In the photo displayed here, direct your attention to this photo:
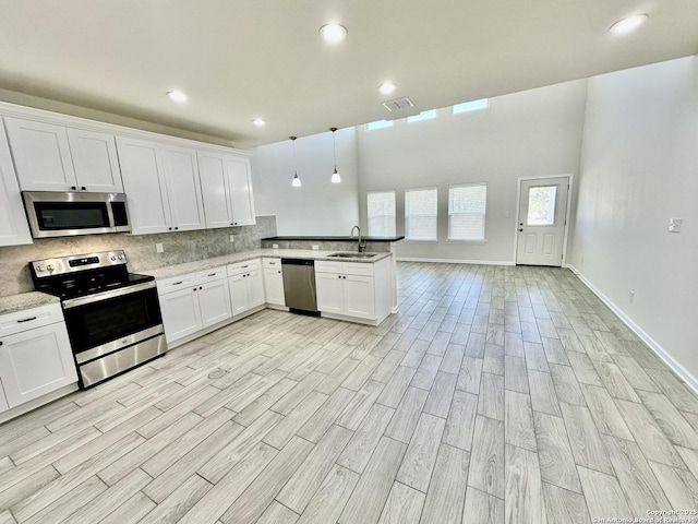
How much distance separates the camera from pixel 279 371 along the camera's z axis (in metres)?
2.71

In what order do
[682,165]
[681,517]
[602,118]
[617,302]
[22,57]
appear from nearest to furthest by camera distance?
[681,517] < [22,57] < [682,165] < [617,302] < [602,118]

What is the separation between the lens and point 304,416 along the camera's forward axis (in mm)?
2111

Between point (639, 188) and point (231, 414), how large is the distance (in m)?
4.90

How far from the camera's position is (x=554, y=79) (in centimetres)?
270

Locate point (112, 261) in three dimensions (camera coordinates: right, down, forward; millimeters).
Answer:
(-2588, -6, 3027)

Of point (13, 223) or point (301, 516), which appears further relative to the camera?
point (13, 223)

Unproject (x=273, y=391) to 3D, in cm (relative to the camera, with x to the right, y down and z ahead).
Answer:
(-67, 113, 242)

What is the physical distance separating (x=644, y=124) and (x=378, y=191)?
5.45 metres

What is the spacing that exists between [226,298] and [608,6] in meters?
4.35

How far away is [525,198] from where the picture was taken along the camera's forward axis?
6.45 m

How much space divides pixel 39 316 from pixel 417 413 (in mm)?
3084

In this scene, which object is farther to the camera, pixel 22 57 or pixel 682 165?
pixel 682 165

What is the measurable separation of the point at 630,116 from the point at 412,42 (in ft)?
11.6

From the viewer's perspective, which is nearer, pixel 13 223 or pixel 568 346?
pixel 13 223

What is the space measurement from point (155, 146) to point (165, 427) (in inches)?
115

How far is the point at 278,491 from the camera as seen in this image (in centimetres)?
154

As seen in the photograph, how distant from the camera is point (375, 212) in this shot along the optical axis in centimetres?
817

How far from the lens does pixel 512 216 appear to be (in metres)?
6.59

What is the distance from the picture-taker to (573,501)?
142 cm

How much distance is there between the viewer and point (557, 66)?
7.96 feet

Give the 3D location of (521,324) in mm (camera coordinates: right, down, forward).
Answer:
(2198, 797, 3512)

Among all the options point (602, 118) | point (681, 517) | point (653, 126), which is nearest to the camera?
point (681, 517)
